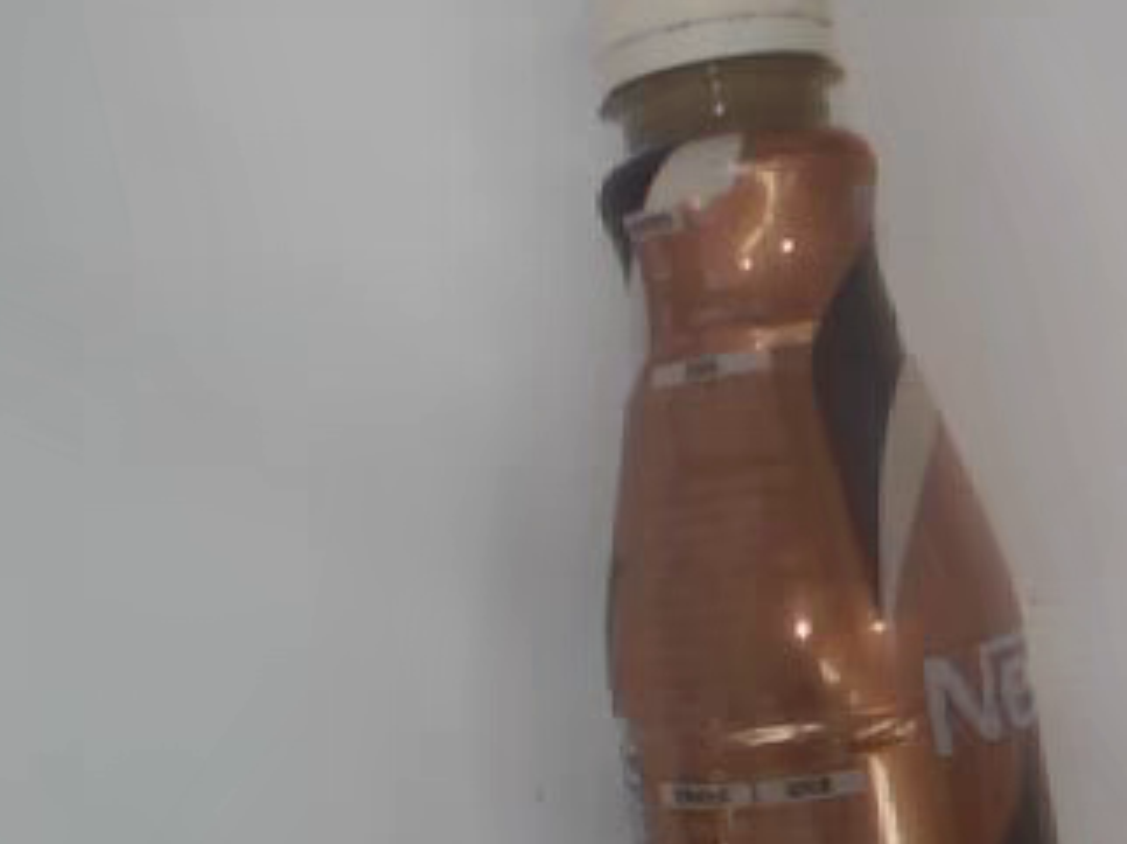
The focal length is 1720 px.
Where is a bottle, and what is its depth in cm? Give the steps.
Location: (813, 614)
Endpoints: (611, 596), (991, 537)
Size in the image = sqrt((991 - 611)^2 + (596 - 537)^2) = 385 px
Physical size ≈ 5.0 cm
Depth = focal length * physical size / size in the image = 1720 * 5.0 / 385 = 22.3 cm
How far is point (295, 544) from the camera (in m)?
0.255
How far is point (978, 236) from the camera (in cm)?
26.1
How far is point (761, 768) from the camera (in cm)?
21.0
